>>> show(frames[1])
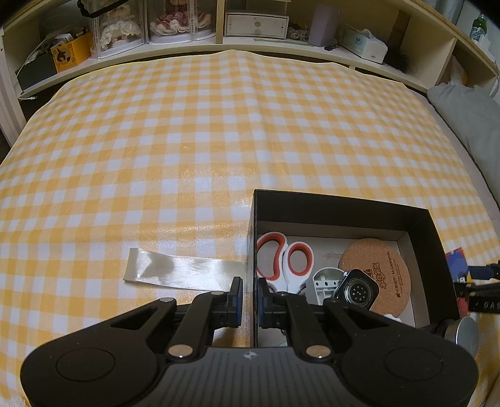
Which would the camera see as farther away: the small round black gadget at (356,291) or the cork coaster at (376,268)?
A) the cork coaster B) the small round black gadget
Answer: A
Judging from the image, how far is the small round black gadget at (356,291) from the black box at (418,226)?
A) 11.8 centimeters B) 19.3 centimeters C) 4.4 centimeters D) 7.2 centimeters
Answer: A
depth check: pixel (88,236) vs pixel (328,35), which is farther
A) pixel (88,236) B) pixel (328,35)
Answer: B
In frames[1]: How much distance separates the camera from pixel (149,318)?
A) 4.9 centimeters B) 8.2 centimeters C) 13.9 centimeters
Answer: B
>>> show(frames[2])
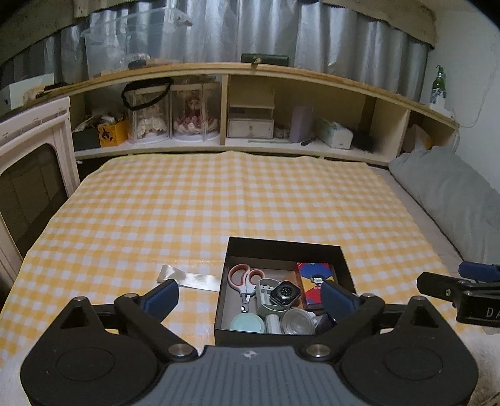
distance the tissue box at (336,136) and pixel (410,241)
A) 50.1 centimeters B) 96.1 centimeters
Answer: A
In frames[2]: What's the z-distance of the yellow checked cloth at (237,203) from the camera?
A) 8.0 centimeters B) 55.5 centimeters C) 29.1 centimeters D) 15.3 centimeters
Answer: B
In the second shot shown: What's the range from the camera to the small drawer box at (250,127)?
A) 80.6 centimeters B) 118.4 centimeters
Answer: A
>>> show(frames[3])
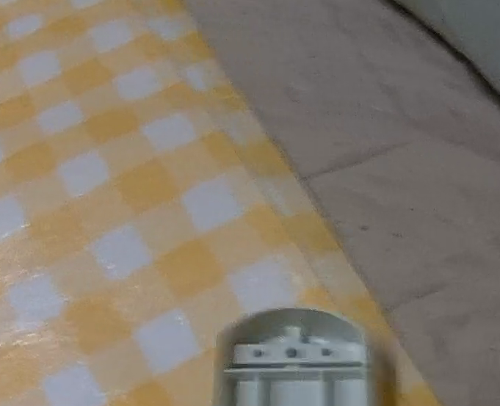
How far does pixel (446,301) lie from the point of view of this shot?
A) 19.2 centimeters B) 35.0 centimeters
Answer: A
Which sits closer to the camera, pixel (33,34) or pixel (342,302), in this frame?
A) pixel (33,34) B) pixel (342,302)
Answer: B
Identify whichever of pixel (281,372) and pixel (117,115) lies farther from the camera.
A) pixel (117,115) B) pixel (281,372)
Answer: A
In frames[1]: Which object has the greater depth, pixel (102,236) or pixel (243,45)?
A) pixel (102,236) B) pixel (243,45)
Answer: B
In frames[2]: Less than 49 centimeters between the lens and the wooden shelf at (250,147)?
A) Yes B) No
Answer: B
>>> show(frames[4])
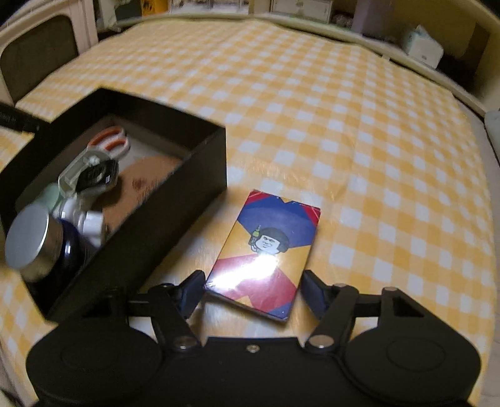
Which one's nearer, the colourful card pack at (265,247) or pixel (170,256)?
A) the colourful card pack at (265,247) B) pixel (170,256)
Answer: A
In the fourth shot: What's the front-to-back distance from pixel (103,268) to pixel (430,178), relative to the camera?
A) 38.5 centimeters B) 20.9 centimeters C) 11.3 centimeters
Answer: C
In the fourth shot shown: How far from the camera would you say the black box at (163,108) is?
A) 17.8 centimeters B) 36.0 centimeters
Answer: A
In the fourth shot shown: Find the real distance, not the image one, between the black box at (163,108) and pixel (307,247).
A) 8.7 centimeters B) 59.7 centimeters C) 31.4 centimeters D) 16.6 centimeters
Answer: D
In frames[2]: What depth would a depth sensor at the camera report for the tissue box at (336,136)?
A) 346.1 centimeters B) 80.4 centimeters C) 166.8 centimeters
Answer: B
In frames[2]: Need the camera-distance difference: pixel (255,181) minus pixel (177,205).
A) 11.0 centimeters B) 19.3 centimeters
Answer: A
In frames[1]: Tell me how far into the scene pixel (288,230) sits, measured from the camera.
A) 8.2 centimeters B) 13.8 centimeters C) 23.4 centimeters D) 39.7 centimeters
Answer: C
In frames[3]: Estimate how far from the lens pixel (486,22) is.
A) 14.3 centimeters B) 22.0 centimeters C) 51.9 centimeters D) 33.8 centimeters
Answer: B
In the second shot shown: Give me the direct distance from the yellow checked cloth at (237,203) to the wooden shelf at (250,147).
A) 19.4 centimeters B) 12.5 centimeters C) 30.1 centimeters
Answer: C
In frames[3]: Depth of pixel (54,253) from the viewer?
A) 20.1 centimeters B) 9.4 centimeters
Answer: A
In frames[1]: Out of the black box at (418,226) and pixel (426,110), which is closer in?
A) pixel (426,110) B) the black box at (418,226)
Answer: B
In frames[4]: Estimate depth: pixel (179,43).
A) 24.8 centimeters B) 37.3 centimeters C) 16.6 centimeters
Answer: B
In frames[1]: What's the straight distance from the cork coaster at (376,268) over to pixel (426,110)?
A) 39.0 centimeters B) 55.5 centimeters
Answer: B
